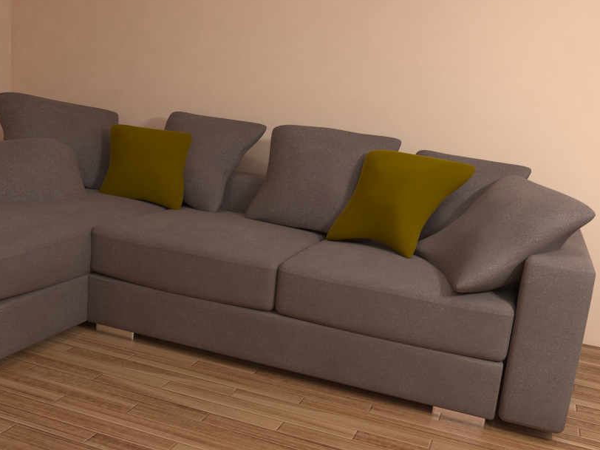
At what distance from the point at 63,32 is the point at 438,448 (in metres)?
3.93

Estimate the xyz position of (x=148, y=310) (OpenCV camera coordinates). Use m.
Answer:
(-0.74, 0.42, 3.19)

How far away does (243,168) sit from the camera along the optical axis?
4.49 metres

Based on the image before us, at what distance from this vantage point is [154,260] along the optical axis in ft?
10.2

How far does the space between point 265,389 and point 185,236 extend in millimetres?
824

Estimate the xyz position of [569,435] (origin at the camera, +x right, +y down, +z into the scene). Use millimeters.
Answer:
(1138, 890, 2747)

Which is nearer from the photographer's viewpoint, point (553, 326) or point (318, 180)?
point (553, 326)

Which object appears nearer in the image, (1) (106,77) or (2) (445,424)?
(2) (445,424)

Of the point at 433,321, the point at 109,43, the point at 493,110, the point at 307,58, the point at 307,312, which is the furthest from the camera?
the point at 109,43

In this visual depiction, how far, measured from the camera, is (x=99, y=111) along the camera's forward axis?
438cm

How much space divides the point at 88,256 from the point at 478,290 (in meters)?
1.87

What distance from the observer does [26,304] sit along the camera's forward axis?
9.50ft

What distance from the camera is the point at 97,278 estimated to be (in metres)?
3.27

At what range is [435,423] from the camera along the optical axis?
2740 mm

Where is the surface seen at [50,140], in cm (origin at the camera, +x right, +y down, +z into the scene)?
(-144, -49, 379)

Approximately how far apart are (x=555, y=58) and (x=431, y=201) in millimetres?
1298

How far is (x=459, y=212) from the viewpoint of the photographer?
10.7ft

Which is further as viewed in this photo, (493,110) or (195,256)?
(493,110)

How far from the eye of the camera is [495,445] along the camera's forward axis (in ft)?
8.53

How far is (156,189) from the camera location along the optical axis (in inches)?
153

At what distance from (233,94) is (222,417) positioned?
97.3 inches

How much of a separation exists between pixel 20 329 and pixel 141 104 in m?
2.24

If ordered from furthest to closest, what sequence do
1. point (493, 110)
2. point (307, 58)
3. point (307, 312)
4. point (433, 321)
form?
point (307, 58) > point (493, 110) > point (307, 312) > point (433, 321)
